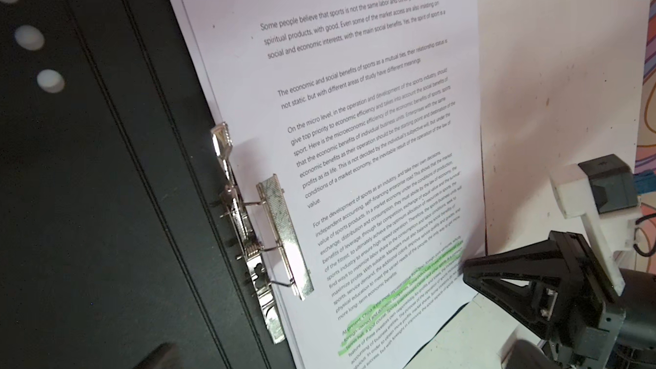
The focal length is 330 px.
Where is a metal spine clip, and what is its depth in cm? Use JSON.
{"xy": [253, 249], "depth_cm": 18.3}
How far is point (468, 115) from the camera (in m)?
0.28
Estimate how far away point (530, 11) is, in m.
0.31
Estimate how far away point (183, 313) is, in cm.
16.8
